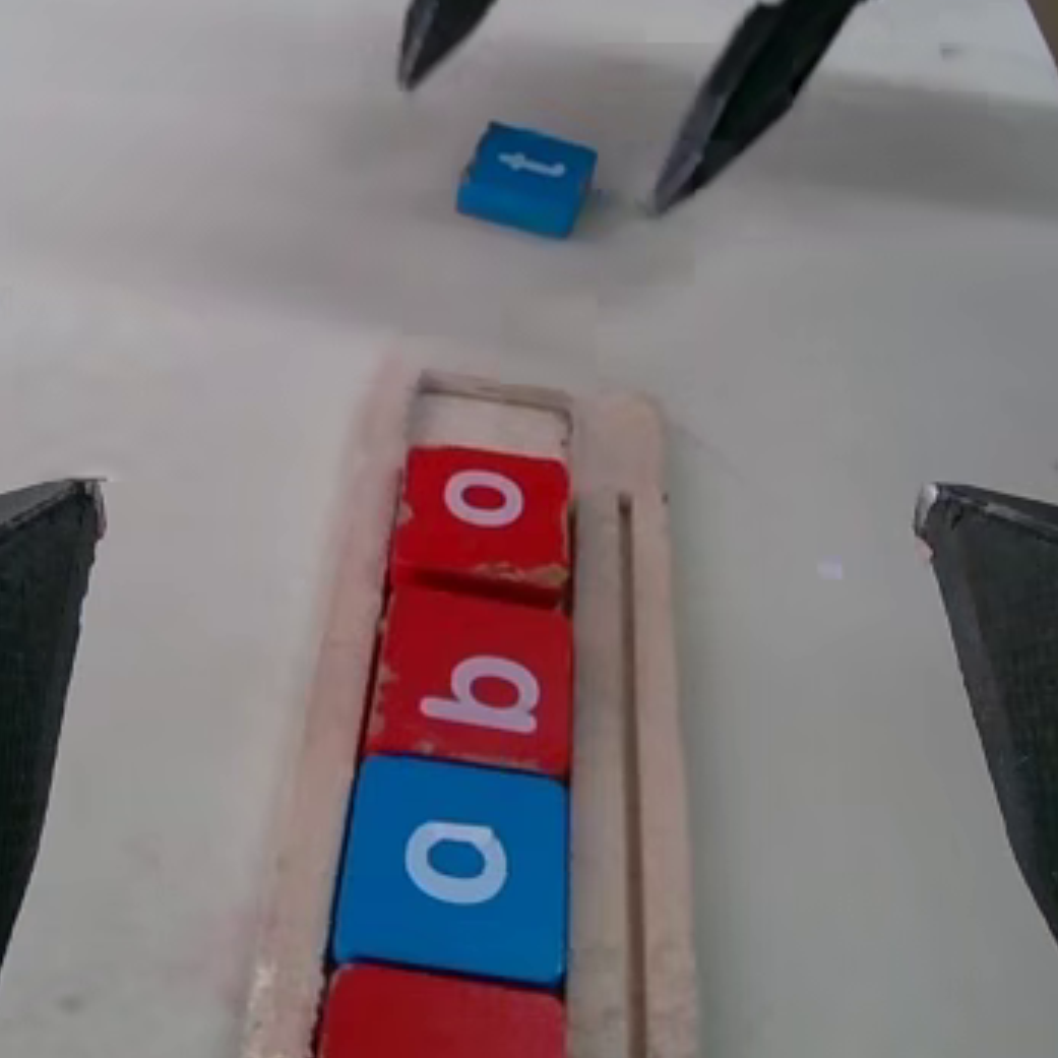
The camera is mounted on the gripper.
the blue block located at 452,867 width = 3.1 centimetres
